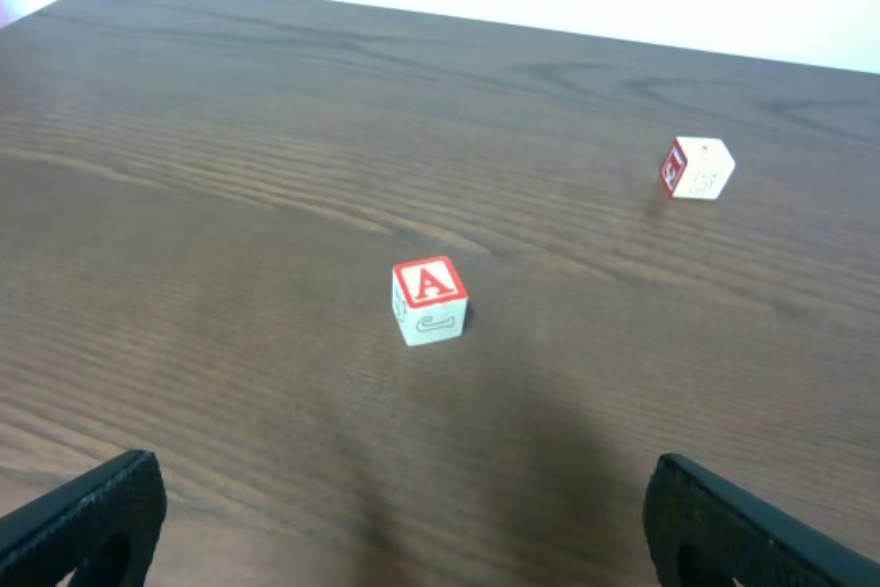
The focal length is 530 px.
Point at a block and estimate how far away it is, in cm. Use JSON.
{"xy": [431, 295], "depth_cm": 25.2}
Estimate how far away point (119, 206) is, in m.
0.335
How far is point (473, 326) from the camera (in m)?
0.277
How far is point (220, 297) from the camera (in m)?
0.287
